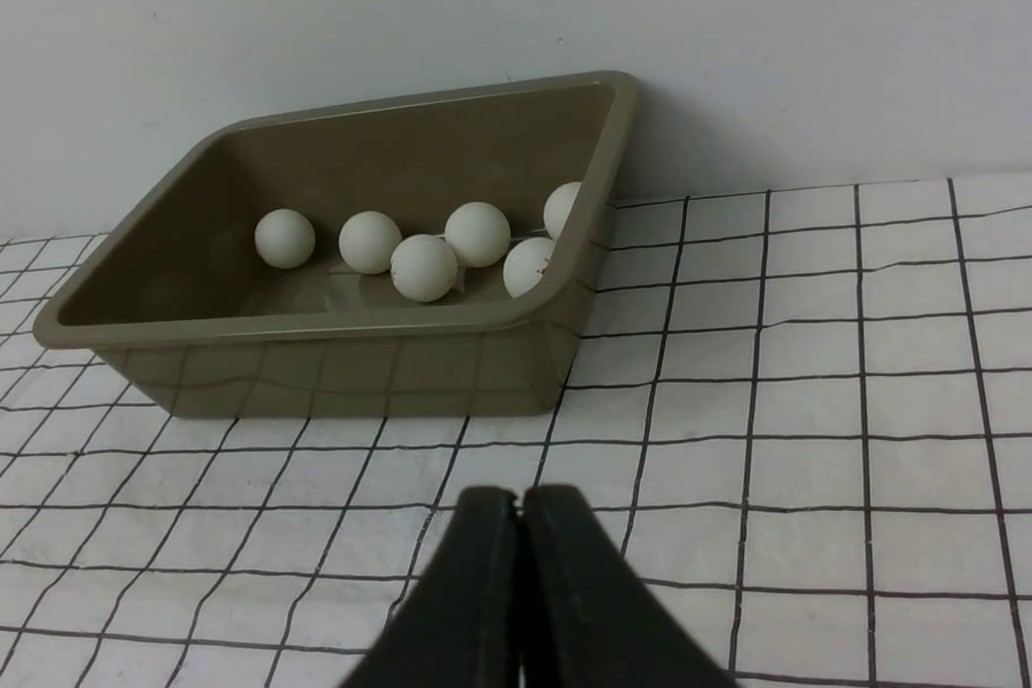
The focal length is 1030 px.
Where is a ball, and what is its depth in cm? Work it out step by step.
Location: (477, 229)
Opposite edges: (444, 234), (509, 234)
Size in pixels = 509 - 444 = 65 px
Actual size ≈ 3.9 cm
Distance from the camera = focal length · actual size / size in pixels = 1030 · 3.9 / 65 = 61.8 cm
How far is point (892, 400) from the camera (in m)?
0.46
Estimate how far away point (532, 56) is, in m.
0.61
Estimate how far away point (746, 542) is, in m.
0.42
